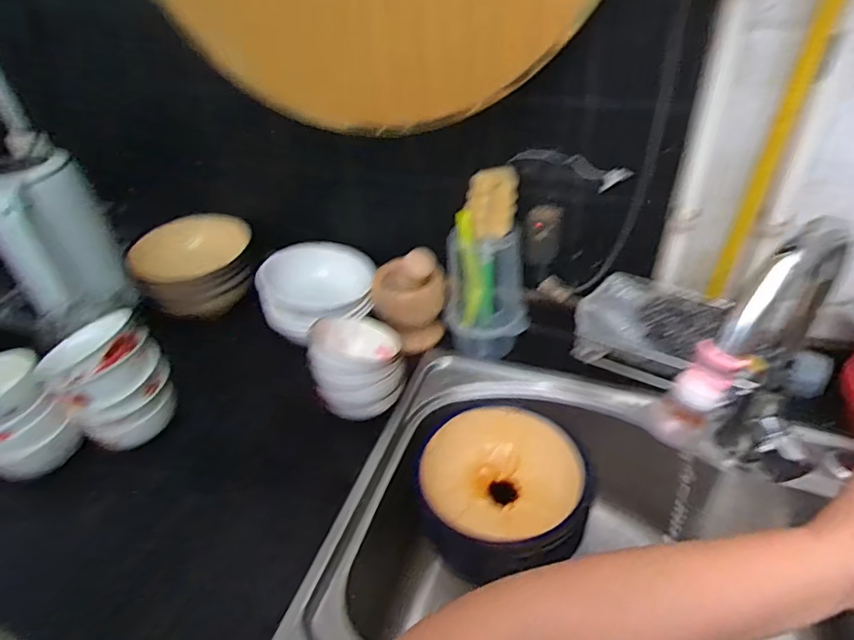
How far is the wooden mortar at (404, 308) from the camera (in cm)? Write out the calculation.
Edges: (411, 250), (411, 355)
Actual size ~ 15.2 cm
Size in pixels = 355 - 250 = 105 px
Focal length ~ 520 px
Distance from the camera = focal length * actual size / size in pixels = 520 * 15.2 / 105 = 75.3 cm
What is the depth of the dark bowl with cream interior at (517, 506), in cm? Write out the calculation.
Edges: (479, 403), (479, 586)
Actual size ~ 21.9 cm
Size in pixels = 586 - 403 = 183 px
Distance from the camera = focal length * actual size / size in pixels = 520 * 21.9 / 183 = 62.2 cm
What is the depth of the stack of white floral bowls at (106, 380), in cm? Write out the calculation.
Edges: (75, 331), (156, 437)
Actual size ~ 16.4 cm
Size in pixels = sqrt((156 - 75)**2 + (437 - 331)**2) = 133 px
Distance from the camera = focal length * actual size / size in pixels = 520 * 16.4 / 133 = 64.1 cm
